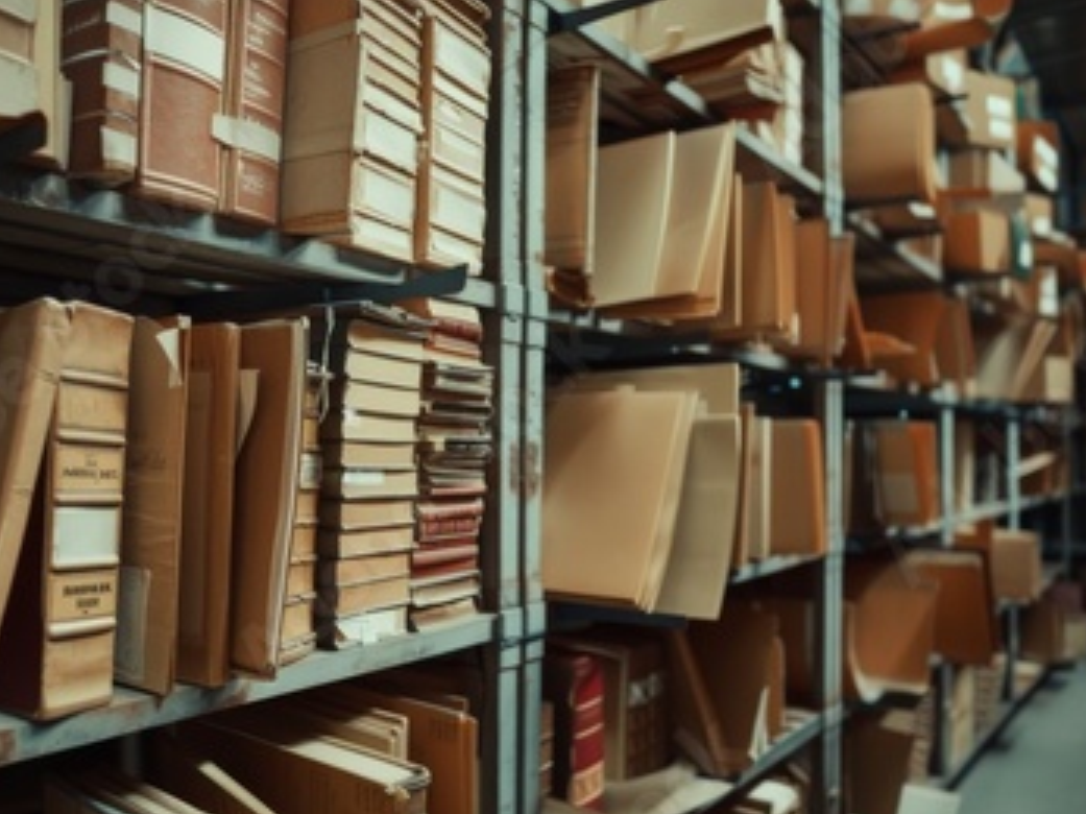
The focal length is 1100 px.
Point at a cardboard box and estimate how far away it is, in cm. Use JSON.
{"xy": [890, 145], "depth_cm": 225.4}
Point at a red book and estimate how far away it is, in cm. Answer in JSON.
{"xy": [577, 727], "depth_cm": 156.1}
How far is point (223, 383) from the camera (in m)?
1.036
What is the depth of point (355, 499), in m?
1.180
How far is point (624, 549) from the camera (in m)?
1.475
